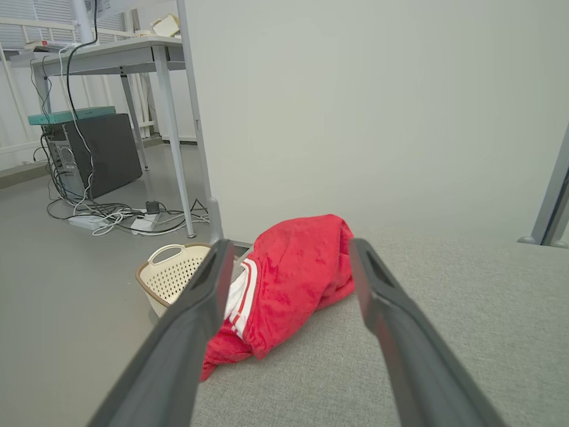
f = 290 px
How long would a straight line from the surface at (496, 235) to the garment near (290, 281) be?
roughly 28.0 inches
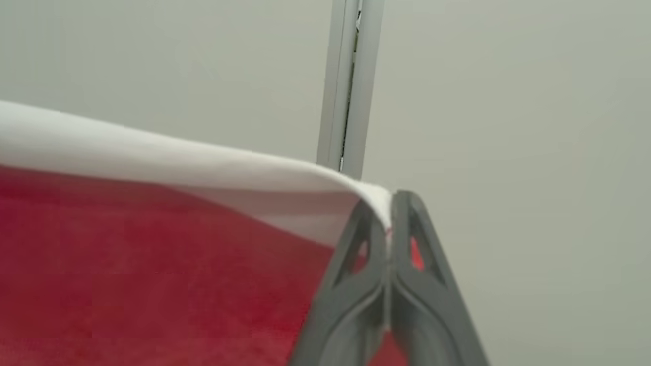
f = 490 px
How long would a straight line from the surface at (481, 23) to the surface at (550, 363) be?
roughly 20.2 inches
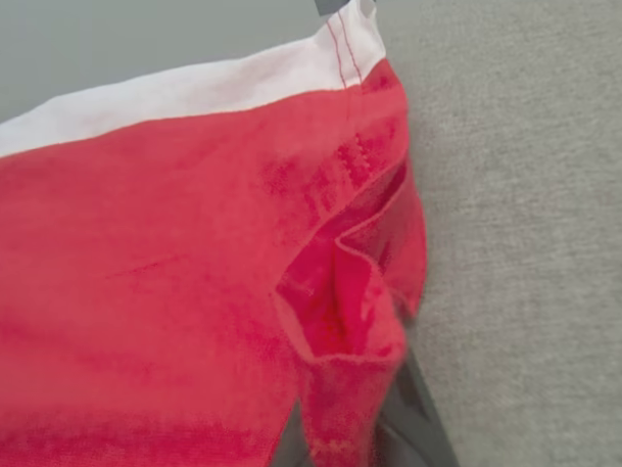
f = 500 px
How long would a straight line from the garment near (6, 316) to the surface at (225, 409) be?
roughly 2.8 inches
